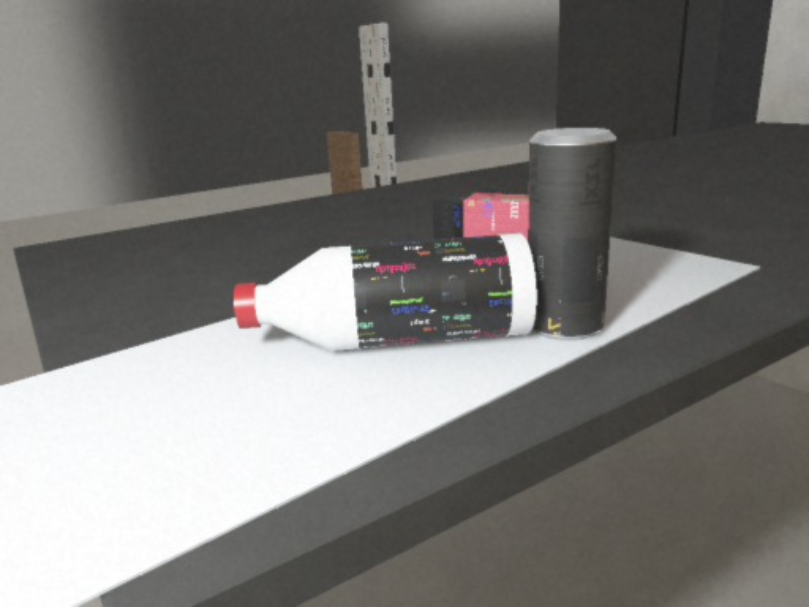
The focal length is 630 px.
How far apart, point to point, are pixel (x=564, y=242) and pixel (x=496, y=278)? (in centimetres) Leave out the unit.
4.9
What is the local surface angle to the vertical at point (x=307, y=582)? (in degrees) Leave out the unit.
0
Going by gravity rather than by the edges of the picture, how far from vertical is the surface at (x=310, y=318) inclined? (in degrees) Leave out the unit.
3
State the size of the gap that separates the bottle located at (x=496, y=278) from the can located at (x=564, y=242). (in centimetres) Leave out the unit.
0.4
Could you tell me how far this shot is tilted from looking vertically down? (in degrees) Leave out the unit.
69
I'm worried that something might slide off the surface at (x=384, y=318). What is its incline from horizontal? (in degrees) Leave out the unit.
84
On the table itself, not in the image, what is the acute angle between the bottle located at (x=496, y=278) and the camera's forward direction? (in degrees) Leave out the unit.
86
